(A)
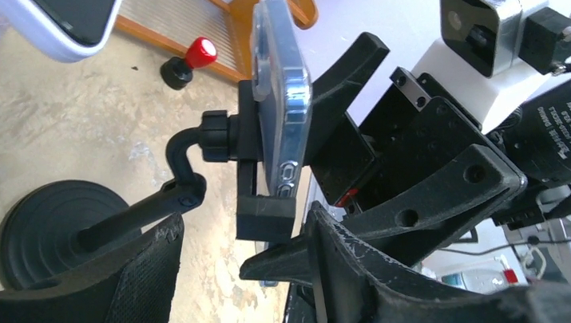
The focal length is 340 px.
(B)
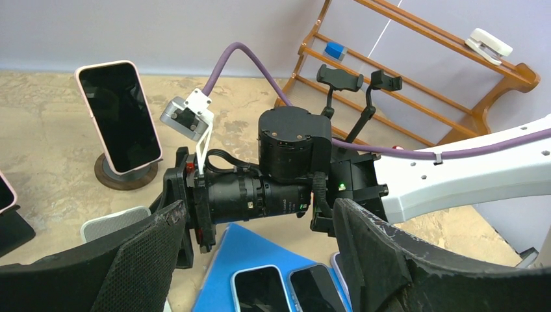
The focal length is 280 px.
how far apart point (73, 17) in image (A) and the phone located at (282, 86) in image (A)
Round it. around 7 cm
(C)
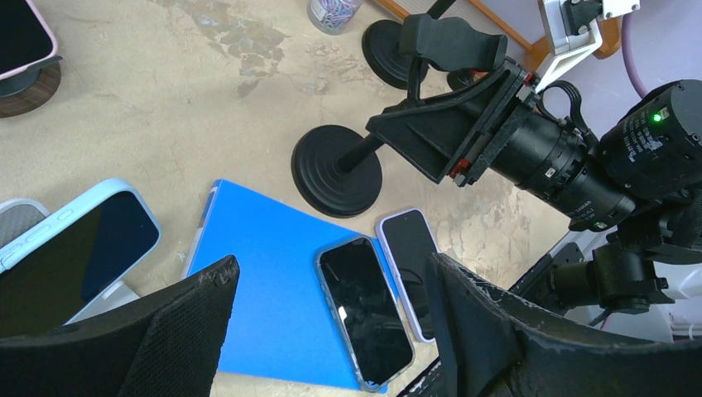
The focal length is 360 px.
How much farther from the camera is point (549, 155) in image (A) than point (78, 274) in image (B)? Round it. 12 cm
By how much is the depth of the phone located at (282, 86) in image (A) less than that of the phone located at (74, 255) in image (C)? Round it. 9 cm
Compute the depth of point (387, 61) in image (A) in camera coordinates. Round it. around 67 cm
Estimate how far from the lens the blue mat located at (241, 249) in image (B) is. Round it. around 42 cm
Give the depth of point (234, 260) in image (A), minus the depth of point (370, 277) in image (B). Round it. 32 cm
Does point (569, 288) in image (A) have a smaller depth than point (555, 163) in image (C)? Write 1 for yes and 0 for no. 1
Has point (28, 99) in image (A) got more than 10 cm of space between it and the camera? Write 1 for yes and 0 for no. 1
